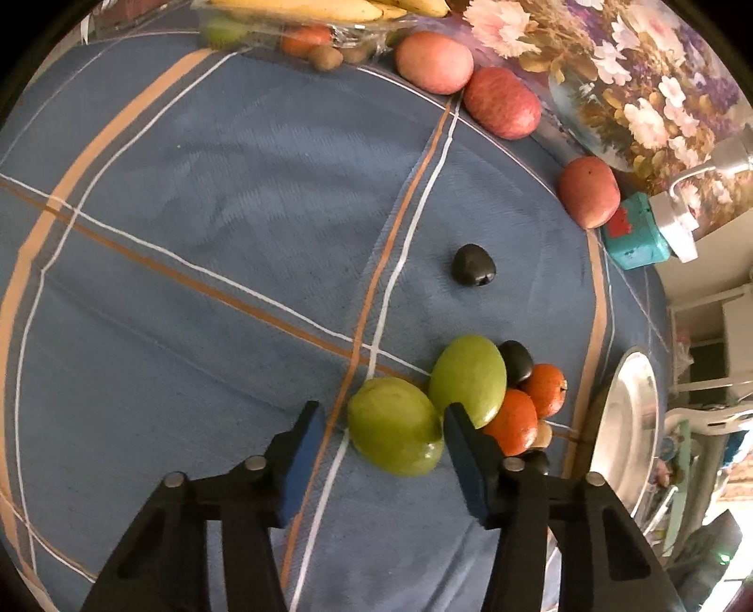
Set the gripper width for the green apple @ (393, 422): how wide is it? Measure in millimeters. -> 37 mm
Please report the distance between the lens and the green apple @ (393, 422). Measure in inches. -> 4.2 in
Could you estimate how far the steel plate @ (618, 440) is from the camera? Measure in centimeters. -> 23.2 cm
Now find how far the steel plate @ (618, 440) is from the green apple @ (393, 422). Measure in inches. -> 12.2 in
